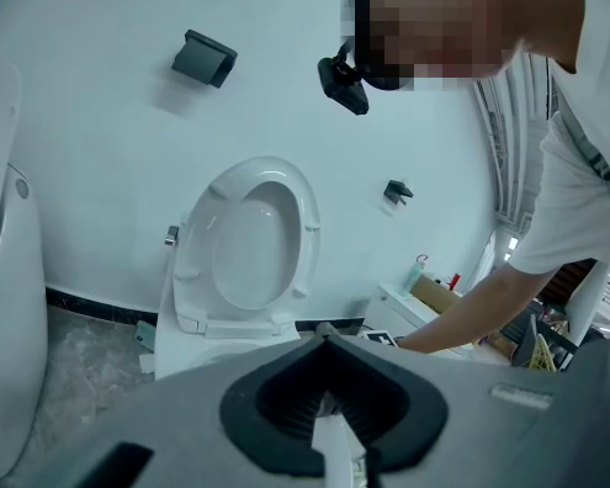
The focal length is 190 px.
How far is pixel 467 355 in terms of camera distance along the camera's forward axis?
2.155 ft

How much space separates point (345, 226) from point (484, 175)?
2269mm

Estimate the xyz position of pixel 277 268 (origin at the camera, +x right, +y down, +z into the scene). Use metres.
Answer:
(-0.075, 0.066, 0.510)

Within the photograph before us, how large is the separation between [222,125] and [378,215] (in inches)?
37.53

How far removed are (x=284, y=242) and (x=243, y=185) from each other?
18.8 cm

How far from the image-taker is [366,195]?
0.998 m

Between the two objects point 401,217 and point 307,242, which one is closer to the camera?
point 307,242

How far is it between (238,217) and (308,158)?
0.491 meters

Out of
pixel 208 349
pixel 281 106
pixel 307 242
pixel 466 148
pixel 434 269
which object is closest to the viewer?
pixel 208 349

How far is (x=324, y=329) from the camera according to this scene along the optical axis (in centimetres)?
115.7

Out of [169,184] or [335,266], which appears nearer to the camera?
[169,184]

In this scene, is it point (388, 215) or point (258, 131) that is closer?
point (258, 131)

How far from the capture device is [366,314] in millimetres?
1144

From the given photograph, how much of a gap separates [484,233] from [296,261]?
3.673m

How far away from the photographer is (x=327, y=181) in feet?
2.825

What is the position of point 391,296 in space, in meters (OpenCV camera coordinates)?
(0.521, 0.320, 1.033)

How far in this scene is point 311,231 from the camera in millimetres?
520

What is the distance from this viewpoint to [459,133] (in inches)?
45.80

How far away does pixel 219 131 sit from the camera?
0.583 m

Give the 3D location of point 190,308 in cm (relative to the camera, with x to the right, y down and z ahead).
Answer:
(-25.7, 14.2, 37.0)

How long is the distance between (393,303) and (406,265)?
0.594 m

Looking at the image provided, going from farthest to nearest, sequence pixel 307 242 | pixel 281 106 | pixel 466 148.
pixel 466 148, pixel 281 106, pixel 307 242

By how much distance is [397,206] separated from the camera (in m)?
1.146
